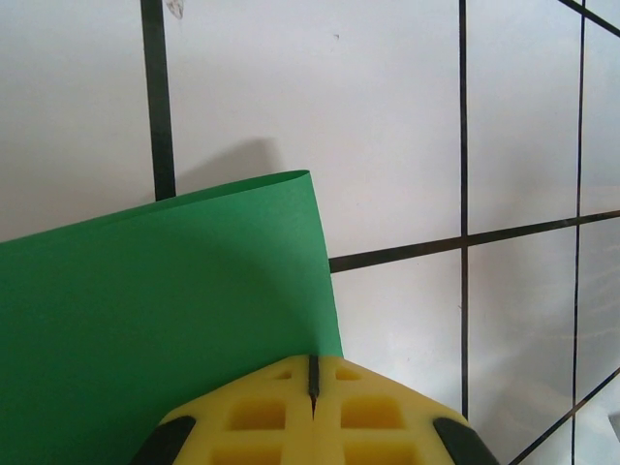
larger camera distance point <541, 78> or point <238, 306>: point <541, 78>
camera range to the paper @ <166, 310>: 7 cm
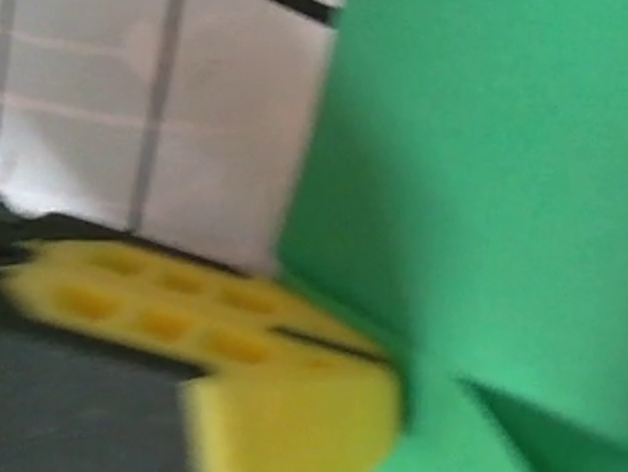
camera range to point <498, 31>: 12 cm
